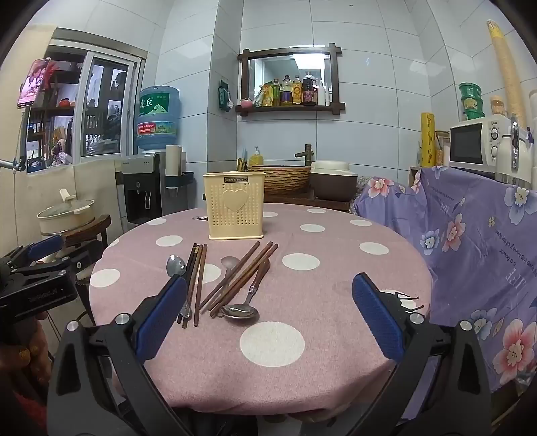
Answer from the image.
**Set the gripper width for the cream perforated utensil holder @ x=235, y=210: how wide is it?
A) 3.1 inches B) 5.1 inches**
B

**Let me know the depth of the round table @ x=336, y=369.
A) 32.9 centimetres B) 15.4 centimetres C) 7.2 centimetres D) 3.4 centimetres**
B

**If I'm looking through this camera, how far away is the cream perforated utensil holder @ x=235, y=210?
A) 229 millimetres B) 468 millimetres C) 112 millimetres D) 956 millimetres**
B

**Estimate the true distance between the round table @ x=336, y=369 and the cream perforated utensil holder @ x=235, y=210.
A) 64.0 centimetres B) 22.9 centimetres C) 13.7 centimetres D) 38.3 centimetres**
D

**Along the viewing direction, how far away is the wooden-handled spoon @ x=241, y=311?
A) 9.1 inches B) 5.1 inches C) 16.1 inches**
A

